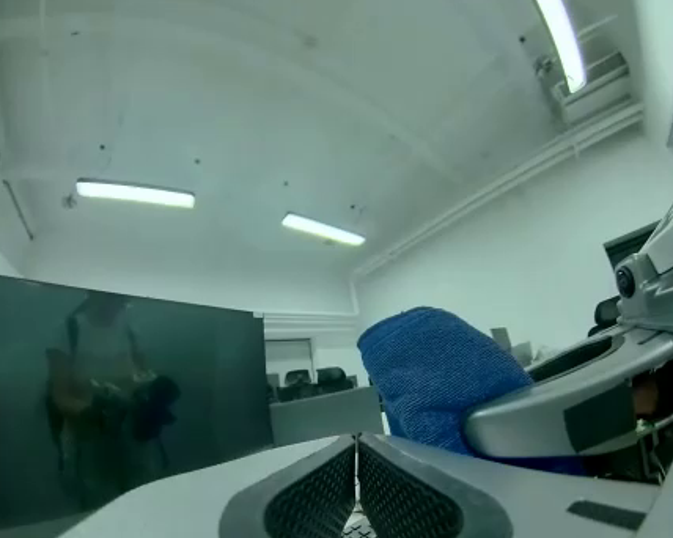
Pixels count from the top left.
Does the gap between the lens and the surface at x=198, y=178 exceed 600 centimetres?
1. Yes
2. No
2. No
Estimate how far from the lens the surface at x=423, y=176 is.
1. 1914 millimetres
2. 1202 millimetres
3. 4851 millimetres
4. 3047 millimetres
4. 3047 millimetres
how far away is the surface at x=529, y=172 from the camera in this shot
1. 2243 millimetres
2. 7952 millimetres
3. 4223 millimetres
1. 2243 millimetres
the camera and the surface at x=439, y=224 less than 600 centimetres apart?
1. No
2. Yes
2. Yes
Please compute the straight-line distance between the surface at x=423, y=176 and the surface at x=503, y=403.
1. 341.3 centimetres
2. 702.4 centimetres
1. 341.3 centimetres
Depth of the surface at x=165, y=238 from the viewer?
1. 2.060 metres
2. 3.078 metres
2. 3.078 metres
